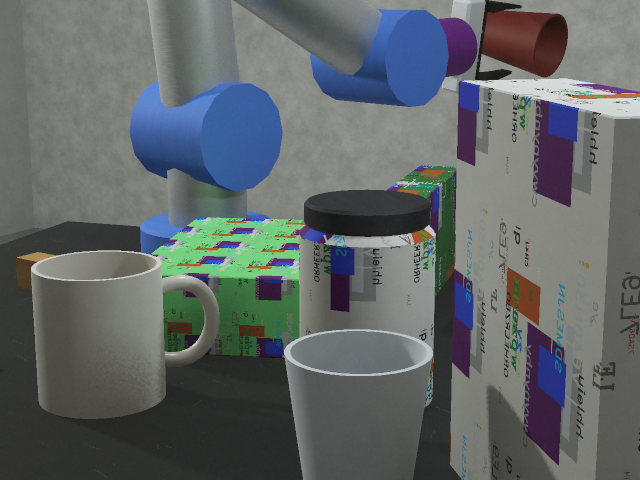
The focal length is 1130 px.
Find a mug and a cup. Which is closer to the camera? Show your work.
Mug: at (108, 332), depth ≈ 68.3 cm
Cup: at (521, 37), depth ≈ 136.8 cm
Comparison: 68.3 < 136.8
Closer: mug
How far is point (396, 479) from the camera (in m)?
0.548
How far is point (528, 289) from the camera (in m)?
0.500
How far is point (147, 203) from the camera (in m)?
3.982
